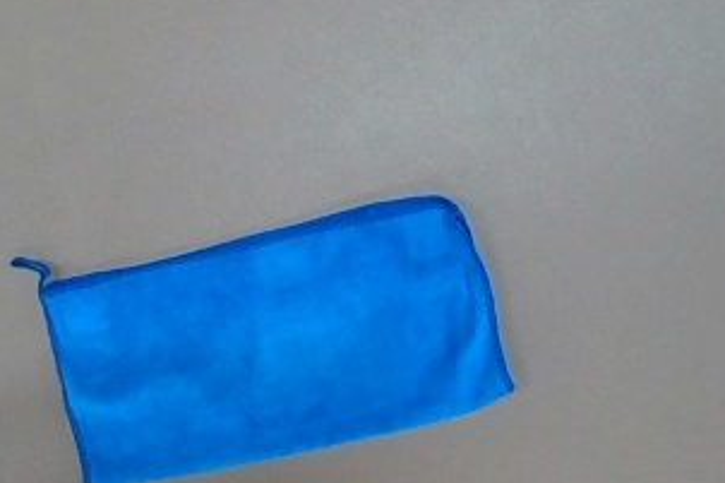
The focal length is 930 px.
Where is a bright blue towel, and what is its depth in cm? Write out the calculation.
Position in the image: (344, 328)
Edges: (60, 373), (491, 301)
Size in pixels = √((491 − 60)² + (373 − 301)²) = 437 px
True size ≈ 29.6 cm
Depth = focal length × true size ÷ size in pixels = 930 × 29.6 ÷ 437 = 63.0 cm
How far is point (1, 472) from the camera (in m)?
0.644
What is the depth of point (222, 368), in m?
0.632
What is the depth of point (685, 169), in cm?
61.7
